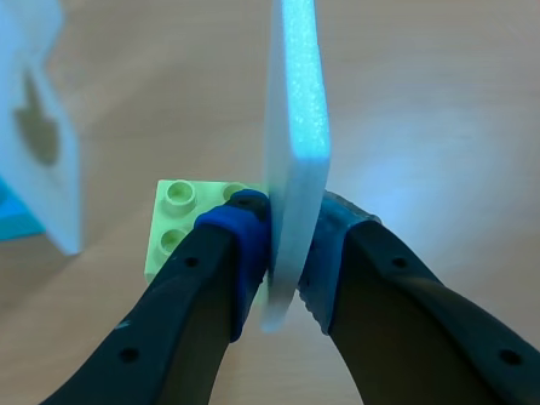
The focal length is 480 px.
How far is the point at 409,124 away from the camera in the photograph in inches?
8.86

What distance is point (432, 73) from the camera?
0.788ft

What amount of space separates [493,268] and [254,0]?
0.179 meters

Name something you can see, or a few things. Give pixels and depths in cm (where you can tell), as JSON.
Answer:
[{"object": "lime-green brick", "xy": [185, 215]}, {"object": "blue brick", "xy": [1, 210], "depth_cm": 16.6}, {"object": "card", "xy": [294, 108]}]

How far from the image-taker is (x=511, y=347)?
73 millimetres

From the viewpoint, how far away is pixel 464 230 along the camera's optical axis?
0.202 meters

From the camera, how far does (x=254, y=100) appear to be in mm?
225

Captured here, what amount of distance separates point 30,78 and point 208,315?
0.116 m

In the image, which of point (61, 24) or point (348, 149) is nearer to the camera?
point (348, 149)

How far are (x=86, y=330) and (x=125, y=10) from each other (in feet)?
0.549

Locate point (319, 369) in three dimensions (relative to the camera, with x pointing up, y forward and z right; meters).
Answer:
(-0.059, 0.173, 0.017)

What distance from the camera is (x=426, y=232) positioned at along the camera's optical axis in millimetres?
201

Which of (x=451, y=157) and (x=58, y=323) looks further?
(x=451, y=157)

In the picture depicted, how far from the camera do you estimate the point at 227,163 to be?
8.20 inches

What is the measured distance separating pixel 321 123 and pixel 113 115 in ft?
0.522

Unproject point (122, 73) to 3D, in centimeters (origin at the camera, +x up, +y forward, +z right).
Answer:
(6.3, 22.7, -7.2)

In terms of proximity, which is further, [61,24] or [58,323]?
[61,24]

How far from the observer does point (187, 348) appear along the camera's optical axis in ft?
0.254
